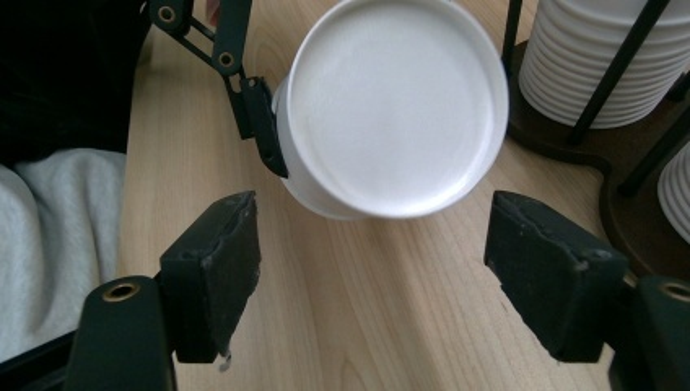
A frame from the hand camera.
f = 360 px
What's the 3D distance the spot at (612, 217) to the spot at (573, 277)? About 14.0 centimetres apart.
How far apart, point to point, are the spot at (91, 114) and the spot at (521, 75)? Close to 33.8 centimetres.
What is the distance between the spot at (576, 197) and the spot at (575, 26), measured point to point? 8.7 centimetres or so.
How far away from the viewer does the spot at (612, 217) sit? That's 17.3 centimetres.
Estimate the camera's range to the spot at (91, 114). The depth is 30.2 centimetres.
Tell me if the spot at (573, 277) is beyond 5 centimetres from the camera. yes
Could you estimate how far the spot at (376, 232) is from the camera? I'd say 20.4 centimetres.
